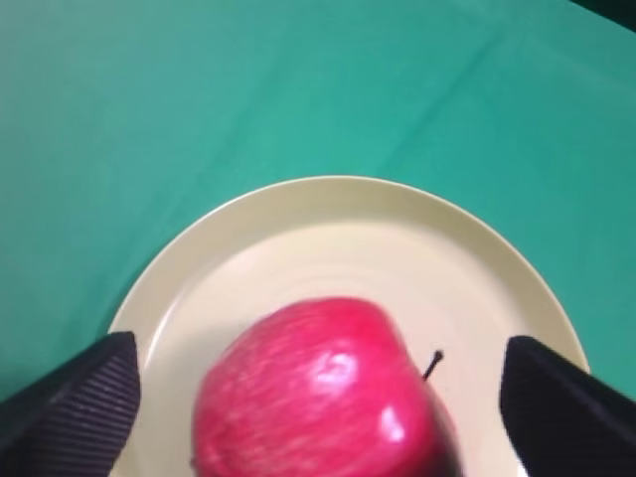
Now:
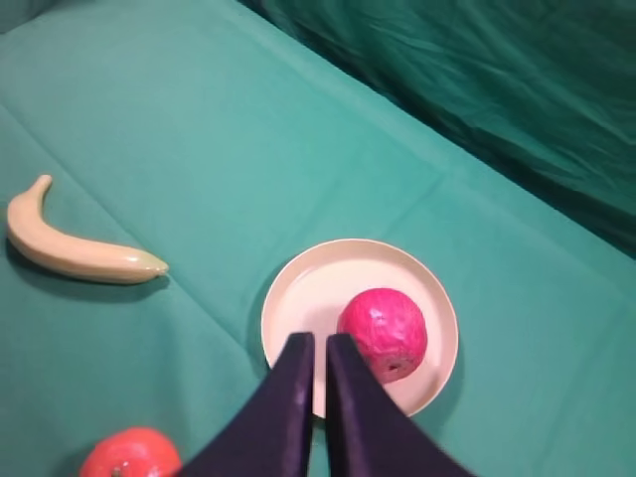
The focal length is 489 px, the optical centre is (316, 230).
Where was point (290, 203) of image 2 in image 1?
[184, 113]
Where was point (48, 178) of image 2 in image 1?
out of view
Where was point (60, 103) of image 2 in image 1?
out of view
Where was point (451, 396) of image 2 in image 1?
out of view
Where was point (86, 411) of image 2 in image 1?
out of view
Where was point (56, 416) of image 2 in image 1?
out of view
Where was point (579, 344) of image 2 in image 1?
out of view
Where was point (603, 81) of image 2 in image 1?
out of view
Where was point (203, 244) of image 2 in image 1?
out of view
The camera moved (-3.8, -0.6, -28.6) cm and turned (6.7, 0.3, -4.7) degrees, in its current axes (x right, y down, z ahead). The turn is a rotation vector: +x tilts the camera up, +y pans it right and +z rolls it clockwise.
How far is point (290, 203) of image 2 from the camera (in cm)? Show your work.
In image 1: (184, 113)
Lens distortion: small
Without the rotation = (184, 113) rotated by (-6.7, -0.3, 4.7) degrees = (192, 162)
Disparity in x = 192 − 290 = -98 px
Pixels from centre = 192 − 316 = -124 px
Depth = (focal length × move right − pixels from centre × move ahead) / disparity = (489 × (-3.8) − (-124) × (-28.6)) / (-98) = (-1858.2 − 3546.4) / (-98) = -5404.6 / (-98) = 55.1 cm
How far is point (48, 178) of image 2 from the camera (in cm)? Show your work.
In image 1: out of view, so can't triangulate
Depth ≈ 55.2 cm
